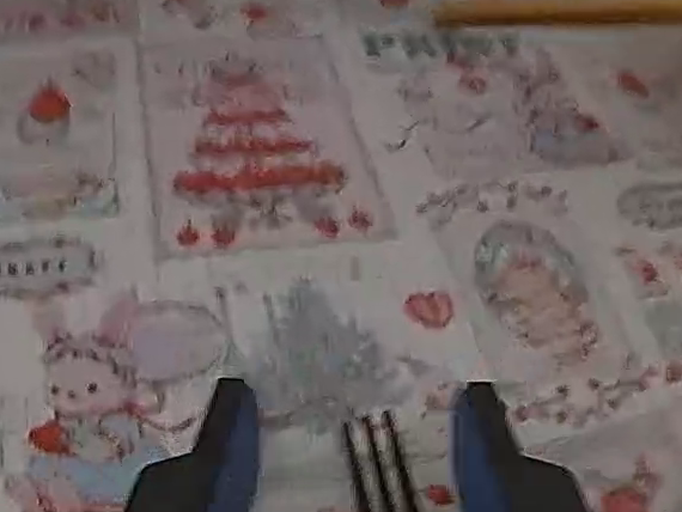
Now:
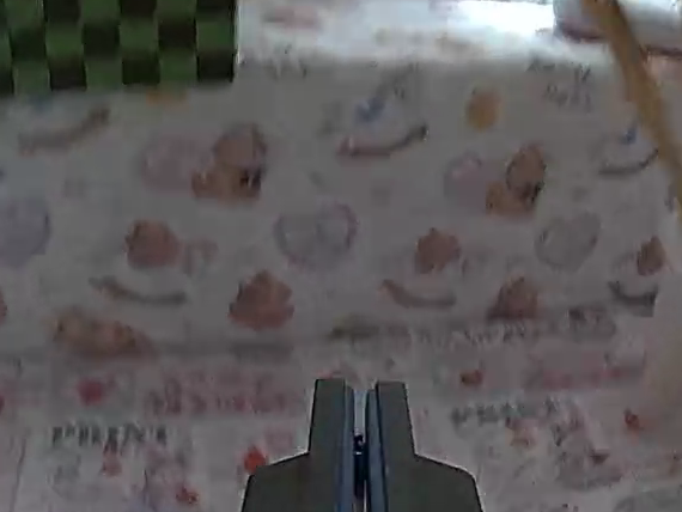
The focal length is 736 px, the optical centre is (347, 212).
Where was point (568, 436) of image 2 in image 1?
[540, 88]
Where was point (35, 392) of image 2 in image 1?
out of view
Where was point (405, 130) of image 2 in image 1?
out of view
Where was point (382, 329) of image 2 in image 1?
out of view
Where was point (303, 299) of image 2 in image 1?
out of view
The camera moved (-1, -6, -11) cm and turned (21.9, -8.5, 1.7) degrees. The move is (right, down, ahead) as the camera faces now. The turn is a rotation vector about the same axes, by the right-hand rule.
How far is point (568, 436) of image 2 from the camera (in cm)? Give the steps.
In image 1: (540, 88)
Lens distortion: too large to triangulate
Depth ≈ 31.1 cm
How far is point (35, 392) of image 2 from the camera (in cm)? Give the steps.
In image 1: out of view, so can't triangulate
Depth ≈ 30.8 cm
